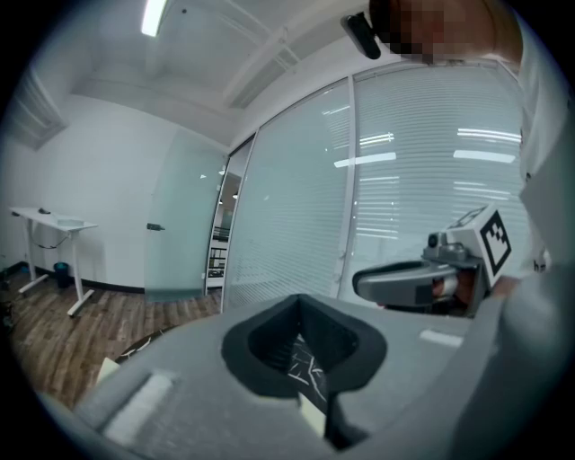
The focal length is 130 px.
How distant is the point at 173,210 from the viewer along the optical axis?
4.747 ft

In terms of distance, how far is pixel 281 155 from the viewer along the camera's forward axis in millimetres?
924

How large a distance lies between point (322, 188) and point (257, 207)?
55.5 cm

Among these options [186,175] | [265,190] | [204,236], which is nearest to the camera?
[265,190]

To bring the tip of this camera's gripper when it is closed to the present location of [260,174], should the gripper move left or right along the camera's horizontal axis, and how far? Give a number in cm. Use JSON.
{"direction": "left", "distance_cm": 27.3}

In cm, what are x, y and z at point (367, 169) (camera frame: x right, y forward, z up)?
(31.7, 51.6, 25.1)

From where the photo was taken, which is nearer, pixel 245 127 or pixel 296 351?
pixel 296 351

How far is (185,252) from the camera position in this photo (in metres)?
1.614

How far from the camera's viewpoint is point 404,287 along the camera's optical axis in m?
0.093

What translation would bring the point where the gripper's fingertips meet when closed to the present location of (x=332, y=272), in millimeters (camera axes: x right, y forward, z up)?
(160, 437, -136)

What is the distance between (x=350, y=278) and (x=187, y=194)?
2087mm

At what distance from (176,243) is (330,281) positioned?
198.6cm

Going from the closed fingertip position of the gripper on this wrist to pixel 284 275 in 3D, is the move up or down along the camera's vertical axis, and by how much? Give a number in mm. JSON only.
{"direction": "down", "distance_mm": 211}

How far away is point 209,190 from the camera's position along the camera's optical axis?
1.797 meters

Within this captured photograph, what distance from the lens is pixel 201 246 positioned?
1.798 m

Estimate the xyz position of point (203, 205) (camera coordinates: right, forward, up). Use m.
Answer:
(-1.299, 1.754, 0.328)

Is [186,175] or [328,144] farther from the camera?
[186,175]

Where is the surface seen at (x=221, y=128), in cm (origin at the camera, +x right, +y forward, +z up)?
(-124.3, 188.9, 173.7)

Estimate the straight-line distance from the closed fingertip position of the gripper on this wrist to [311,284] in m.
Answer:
0.547

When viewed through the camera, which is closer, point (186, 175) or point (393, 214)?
point (393, 214)

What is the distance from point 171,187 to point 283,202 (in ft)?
5.462

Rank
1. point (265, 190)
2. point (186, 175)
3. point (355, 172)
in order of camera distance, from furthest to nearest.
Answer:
point (186, 175) → point (265, 190) → point (355, 172)

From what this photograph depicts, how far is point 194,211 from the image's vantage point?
1667mm

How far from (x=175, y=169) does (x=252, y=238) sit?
156.5 centimetres

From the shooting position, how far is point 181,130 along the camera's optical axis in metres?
1.312

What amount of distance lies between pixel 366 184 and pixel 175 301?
2.494 metres

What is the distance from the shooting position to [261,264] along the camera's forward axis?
34.40 inches
